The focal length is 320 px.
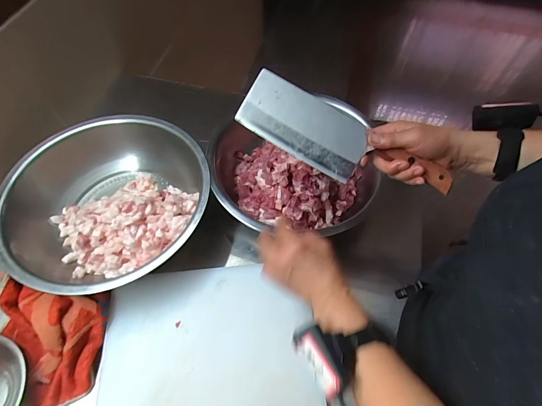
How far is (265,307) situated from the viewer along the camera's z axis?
1.770ft

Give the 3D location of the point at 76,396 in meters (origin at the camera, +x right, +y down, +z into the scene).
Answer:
(-0.288, 0.287, 0.478)

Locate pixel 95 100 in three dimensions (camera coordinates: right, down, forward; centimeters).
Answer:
(-46.3, -27.2, 85.1)

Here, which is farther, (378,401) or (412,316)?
(412,316)

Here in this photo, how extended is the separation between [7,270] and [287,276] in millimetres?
419

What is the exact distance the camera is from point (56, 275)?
1.627 ft

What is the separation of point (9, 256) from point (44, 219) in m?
0.123

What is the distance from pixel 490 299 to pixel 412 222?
2.021ft

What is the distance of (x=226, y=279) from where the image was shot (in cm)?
56.2

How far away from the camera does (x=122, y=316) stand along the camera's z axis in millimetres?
518

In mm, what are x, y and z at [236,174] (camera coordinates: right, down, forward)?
(-71, -60, 664)

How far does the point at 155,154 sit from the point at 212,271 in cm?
28.1

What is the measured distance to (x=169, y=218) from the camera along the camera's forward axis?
549 mm

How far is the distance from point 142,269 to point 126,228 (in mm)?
87

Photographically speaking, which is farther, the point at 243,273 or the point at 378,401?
the point at 243,273

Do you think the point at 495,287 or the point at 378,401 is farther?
the point at 378,401

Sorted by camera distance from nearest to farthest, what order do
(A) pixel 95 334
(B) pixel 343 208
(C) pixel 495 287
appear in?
(C) pixel 495 287 → (A) pixel 95 334 → (B) pixel 343 208

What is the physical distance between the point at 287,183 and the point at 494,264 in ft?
1.244

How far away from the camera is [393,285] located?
2.596 ft

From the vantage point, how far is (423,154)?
40.1 cm

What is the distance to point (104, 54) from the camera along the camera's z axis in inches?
29.63

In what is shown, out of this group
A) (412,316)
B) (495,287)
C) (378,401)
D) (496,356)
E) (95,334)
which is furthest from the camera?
(95,334)

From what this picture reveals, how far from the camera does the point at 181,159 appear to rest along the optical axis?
66.3 centimetres
